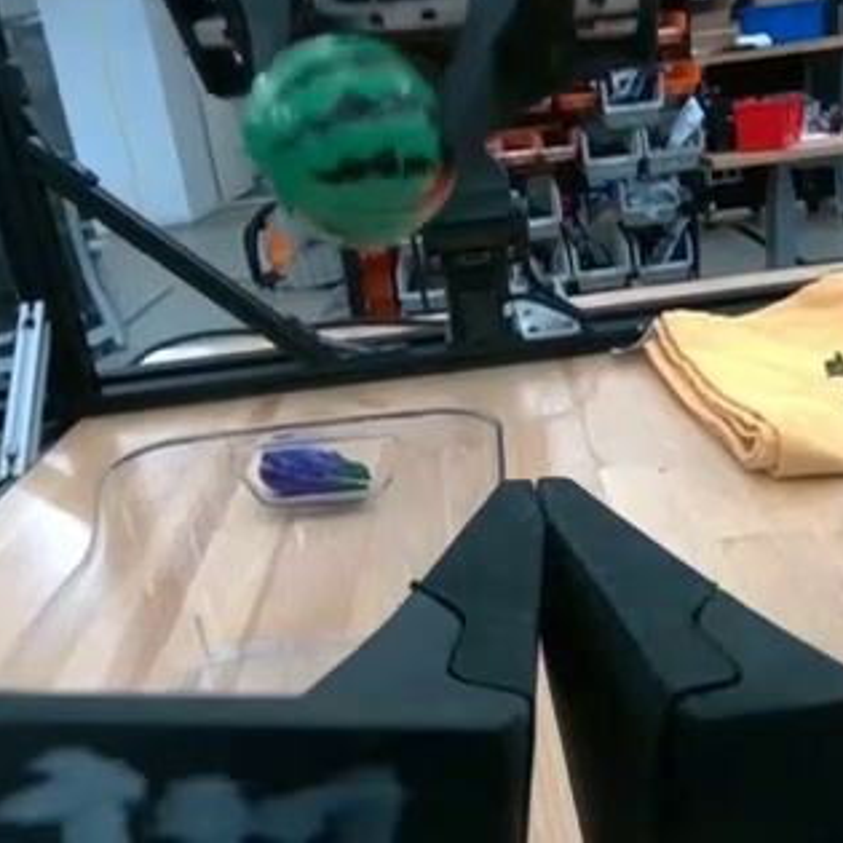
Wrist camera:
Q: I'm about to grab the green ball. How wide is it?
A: 6.4 centimetres
